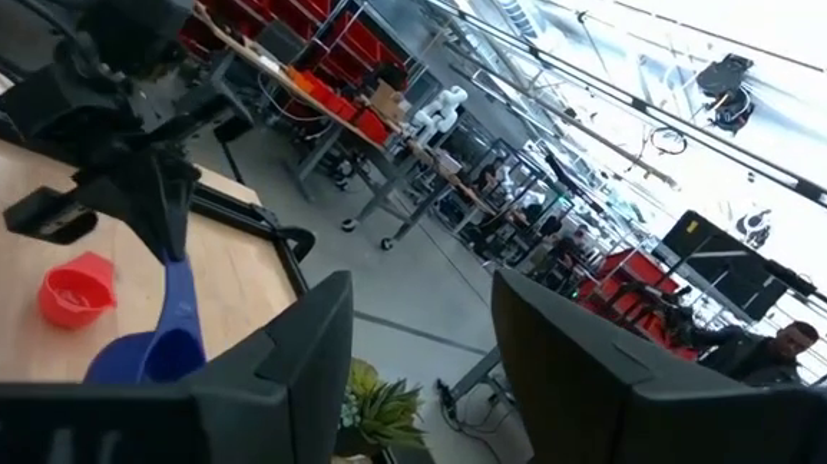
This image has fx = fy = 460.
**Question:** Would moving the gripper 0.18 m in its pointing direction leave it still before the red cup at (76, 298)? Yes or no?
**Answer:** yes

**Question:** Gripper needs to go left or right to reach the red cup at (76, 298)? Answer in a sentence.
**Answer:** Compared with the jaws, the red cup at (76, 298) is off to the left.

